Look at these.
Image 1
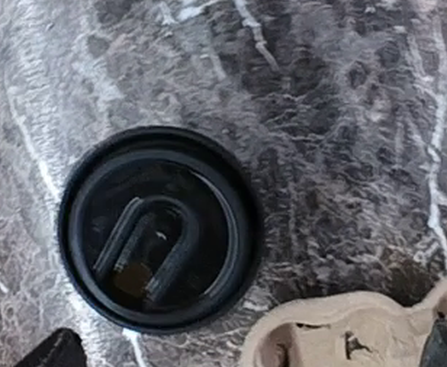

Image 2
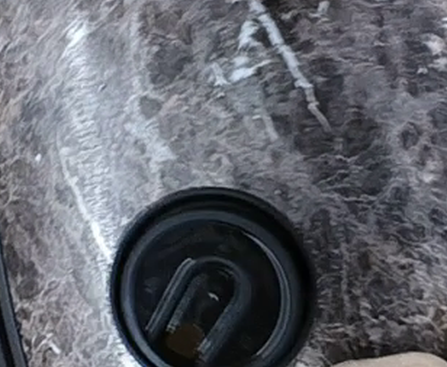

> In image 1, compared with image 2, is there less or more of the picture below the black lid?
more
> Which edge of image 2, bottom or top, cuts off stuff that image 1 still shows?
bottom
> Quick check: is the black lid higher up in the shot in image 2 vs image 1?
no
